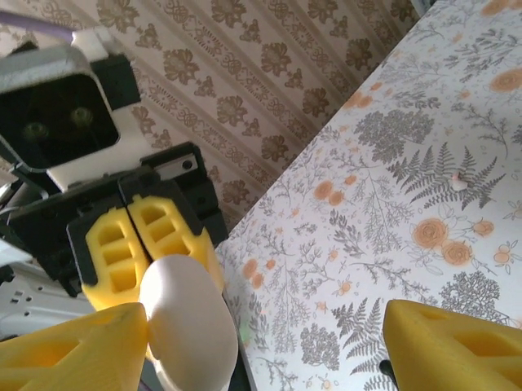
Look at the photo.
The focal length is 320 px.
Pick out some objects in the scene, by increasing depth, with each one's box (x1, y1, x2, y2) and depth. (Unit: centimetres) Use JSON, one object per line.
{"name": "small white object", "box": [139, 255, 238, 391], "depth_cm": 8.5}
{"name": "small black object", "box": [91, 54, 141, 110], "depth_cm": 14.1}
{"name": "small white object", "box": [71, 26, 120, 62], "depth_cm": 15.0}
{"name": "small white object", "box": [451, 173, 468, 191], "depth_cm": 39.2}

